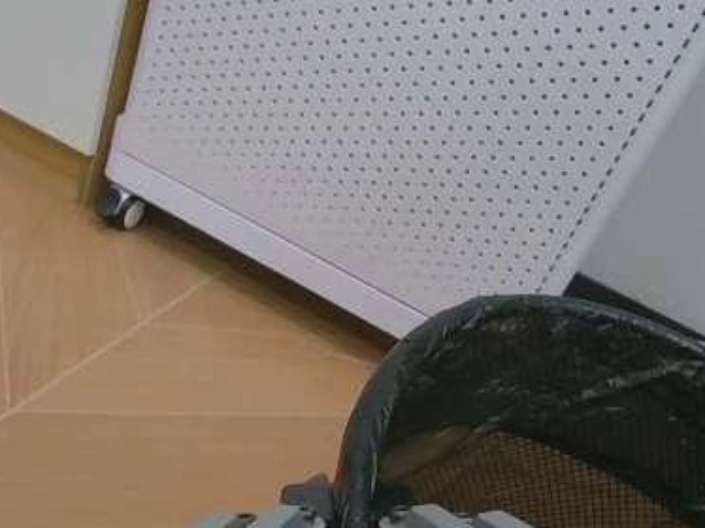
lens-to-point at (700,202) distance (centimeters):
116.0
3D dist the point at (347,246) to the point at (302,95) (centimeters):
17.0
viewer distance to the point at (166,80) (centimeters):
85.6
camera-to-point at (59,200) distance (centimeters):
94.4
